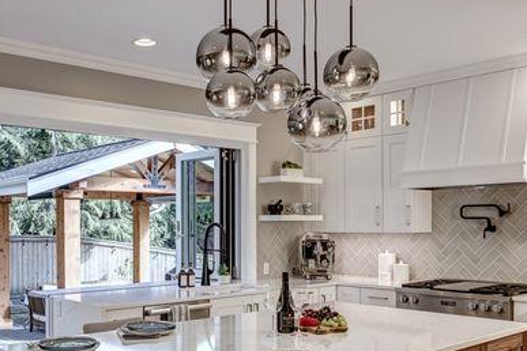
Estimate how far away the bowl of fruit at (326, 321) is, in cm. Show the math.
Edge pixels: (298, 322), (346, 319)
Real size ≈ 23.2 cm
Apparent size = √((346 - 298)² + (322 - 319)²) = 48 px
Focal length ≈ 590 px
Depth = focal length × real size / apparent size = 590 × 23.2 / 48 = 285.2 cm
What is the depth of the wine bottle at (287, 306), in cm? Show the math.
Edge pixels: (284, 271), (286, 333)
Real size ≈ 30.3 cm
Apparent size = √((286 - 284)² + (333 - 271)²) = 62 px
Depth = focal length × real size / apparent size = 590 × 30.3 / 62 = 288.3 cm
